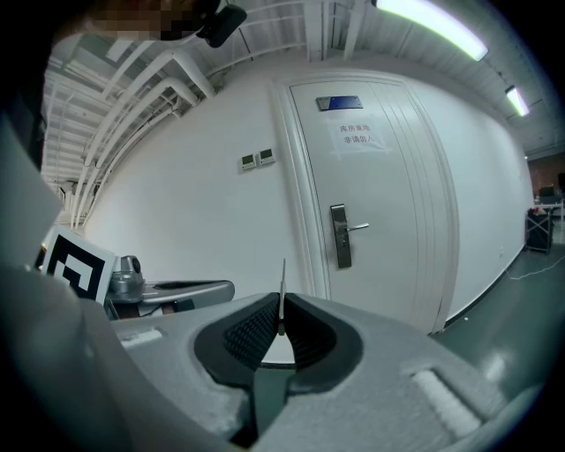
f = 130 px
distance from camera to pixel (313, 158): 63.9 centimeters.
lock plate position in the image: (340, 237)
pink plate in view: N.
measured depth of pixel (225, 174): 71.5 centimeters.
